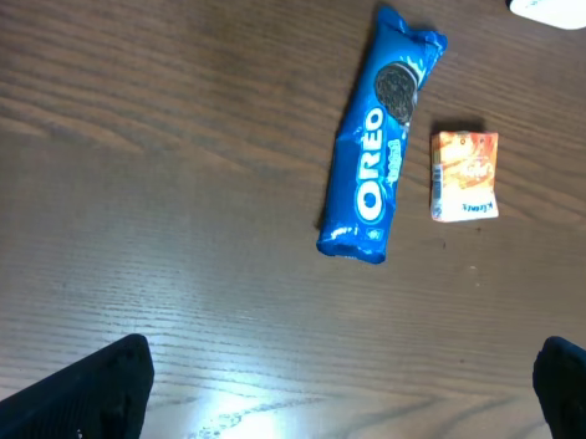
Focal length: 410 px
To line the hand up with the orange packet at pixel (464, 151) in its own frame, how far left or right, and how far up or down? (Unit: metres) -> 0.101m to the right, then 0.025m down.
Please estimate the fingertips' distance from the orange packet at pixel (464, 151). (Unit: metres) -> 0.271m.
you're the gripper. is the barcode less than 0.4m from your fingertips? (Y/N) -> Y.
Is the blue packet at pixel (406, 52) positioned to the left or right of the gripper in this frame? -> Right.
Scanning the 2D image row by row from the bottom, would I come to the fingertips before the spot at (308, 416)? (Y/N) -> N.
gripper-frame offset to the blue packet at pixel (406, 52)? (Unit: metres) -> 0.049m to the right, then 0.049m up, then 0.263m forward.
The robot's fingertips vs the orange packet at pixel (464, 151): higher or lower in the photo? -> Lower.
